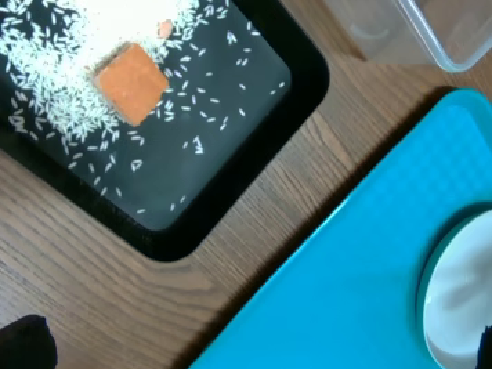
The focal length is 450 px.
### For the next grasp on the teal tray at pixel (315, 361), shift left or shift right?
A: right
B: left
A

### From the jaws, how far left or right is the black tray at pixel (165, 234)?
A: left by 7.6 centimetres
B: right by 7.6 centimetres
A

### In the end effector frame, what up/down move lines me up with the teal tray at pixel (315, 361)?
A: up by 26.3 centimetres
B: down by 26.3 centimetres
B

### How far forward of the tool tip is the black tray at pixel (165, 234), along the tool axis?
A: 66.4 centimetres
B: 37.5 centimetres
C: 117.4 centimetres
D: 21.2 centimetres
D

